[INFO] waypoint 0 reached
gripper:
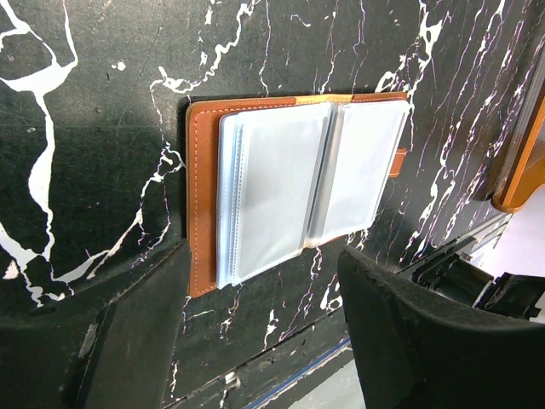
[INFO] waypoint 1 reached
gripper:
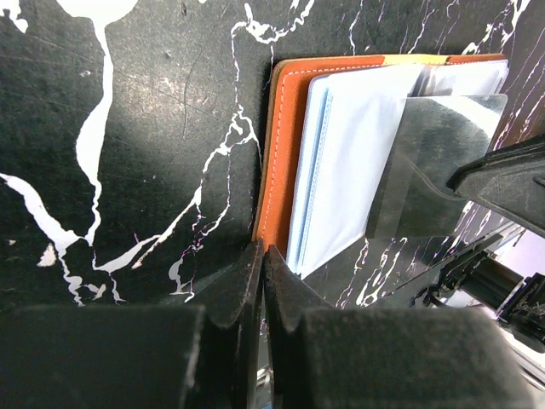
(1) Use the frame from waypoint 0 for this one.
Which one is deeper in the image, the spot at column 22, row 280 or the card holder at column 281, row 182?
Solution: The card holder at column 281, row 182.
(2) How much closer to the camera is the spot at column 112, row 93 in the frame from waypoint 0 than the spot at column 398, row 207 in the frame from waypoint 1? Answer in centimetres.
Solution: 7.0 cm.
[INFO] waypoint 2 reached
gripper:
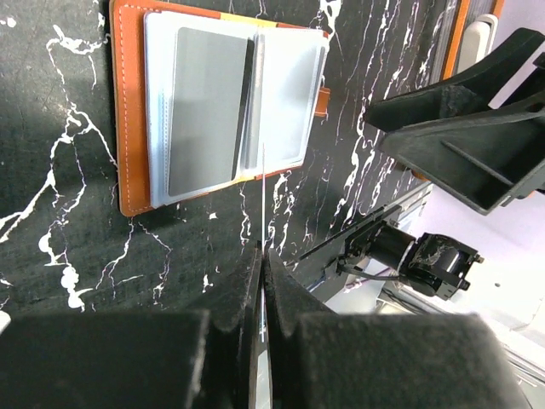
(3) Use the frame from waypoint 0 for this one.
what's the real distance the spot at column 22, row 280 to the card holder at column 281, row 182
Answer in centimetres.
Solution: 11.8 cm.
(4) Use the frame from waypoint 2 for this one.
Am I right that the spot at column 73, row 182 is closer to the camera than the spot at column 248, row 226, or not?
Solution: Yes.
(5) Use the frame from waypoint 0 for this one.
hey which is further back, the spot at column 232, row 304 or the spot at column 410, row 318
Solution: The spot at column 232, row 304.
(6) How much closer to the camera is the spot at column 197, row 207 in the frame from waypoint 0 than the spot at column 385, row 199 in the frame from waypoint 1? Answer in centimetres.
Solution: 2.9 cm.
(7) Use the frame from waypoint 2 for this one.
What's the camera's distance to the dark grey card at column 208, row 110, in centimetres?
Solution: 18.1 cm.
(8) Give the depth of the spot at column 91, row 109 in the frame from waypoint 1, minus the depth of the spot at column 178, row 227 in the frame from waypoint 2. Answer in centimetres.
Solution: -13.4 cm.
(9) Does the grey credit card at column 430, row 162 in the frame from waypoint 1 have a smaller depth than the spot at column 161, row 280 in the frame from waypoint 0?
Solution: No.
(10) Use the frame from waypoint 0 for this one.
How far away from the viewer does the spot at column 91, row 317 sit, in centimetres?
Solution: 6.9 cm.
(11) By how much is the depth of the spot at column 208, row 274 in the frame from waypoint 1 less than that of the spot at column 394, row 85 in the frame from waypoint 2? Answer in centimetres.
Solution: 24.3 cm.
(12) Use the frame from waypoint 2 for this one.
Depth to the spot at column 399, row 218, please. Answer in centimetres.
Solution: 63.4 cm.
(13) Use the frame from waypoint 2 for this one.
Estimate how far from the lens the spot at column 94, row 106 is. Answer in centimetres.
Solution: 14.7 cm.
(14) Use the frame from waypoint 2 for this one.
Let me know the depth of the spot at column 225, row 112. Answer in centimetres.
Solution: 19.1 cm.
